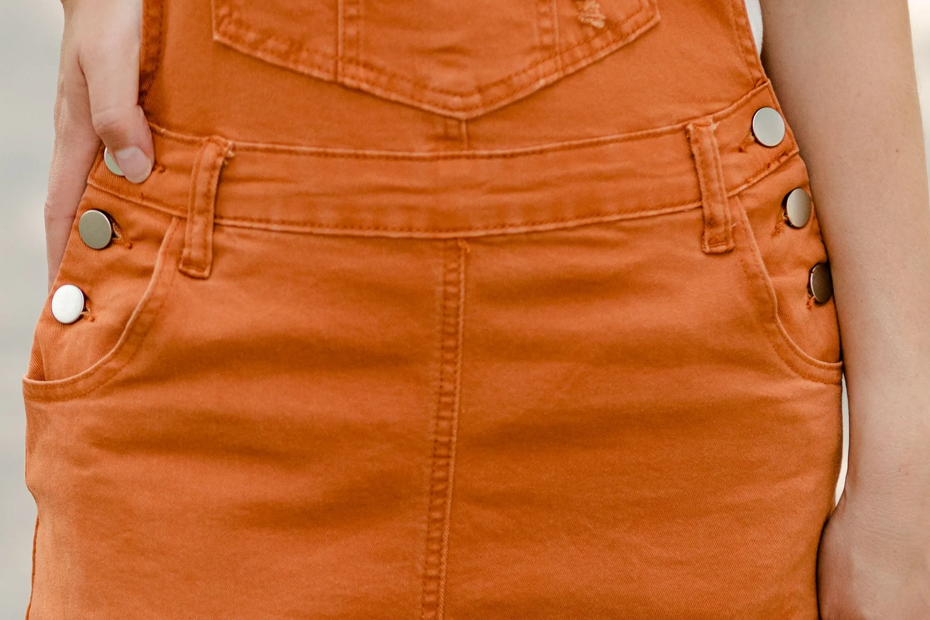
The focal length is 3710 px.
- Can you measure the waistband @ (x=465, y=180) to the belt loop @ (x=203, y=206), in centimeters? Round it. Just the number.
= 12
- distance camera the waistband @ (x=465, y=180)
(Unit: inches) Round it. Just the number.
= 65
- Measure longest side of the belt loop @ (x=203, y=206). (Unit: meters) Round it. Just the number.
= 0.06
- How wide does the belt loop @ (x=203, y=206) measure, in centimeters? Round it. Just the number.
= 1
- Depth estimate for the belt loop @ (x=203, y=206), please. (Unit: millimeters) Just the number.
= 1657
